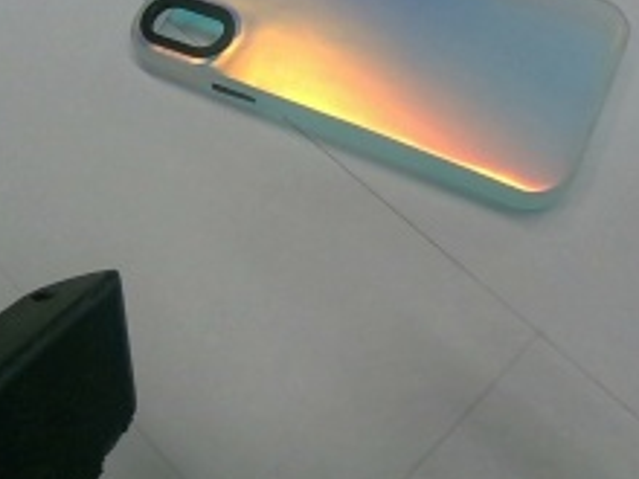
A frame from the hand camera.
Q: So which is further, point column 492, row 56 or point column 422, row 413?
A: The more distant is point column 492, row 56.
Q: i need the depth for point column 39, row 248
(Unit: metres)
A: It's roughly 0.197 meters from the lens.
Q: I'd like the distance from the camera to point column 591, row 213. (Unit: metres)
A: Around 0.175 meters.
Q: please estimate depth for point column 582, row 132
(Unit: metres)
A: Roughly 0.180 meters.
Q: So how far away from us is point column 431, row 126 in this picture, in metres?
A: I'd estimate 0.184 meters.
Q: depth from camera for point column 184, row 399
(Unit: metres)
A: 0.174 meters or so.
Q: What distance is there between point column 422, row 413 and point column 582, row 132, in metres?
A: It's about 0.094 meters.
